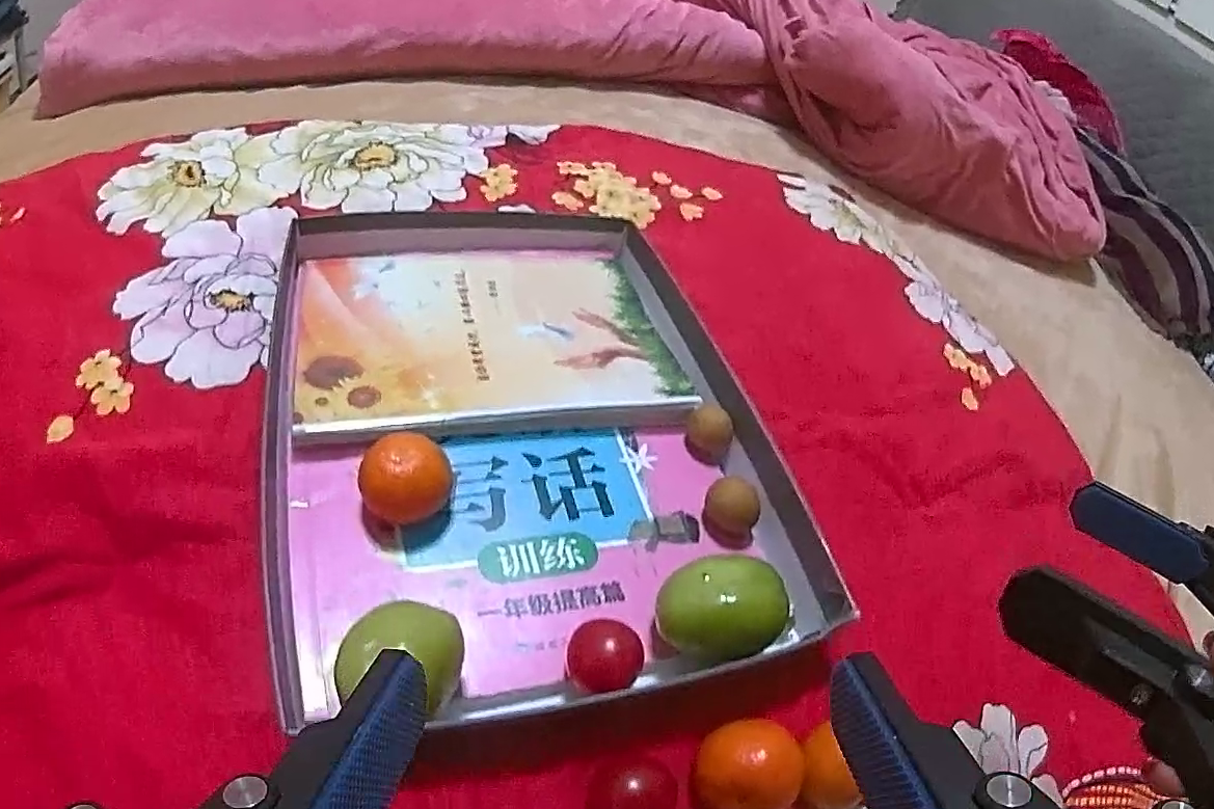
Which is narrower in reality: the small red tomato @ column 603, row 649 or the large orange mandarin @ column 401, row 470?
Answer:
The small red tomato.
The gripper's maximum opening is 100mm. Is the green oval fruit @ column 725, row 607 narrow enough to go between the fingers? Answer yes or no.
Answer:
Yes.
Pick the large orange mandarin as your reference: is the green oval fruit @ column 725, row 607 to the left or to the right in the frame?
Answer:
Right.
The small red tomato @ column 603, row 649 is the target. Which way does the large orange mandarin have to move in the image to reach it, right or left?
Answer:
Right.
Down or up in the picture: which way must the large orange mandarin go to end up at the green oval fruit @ column 725, row 607?
Answer:
Down.
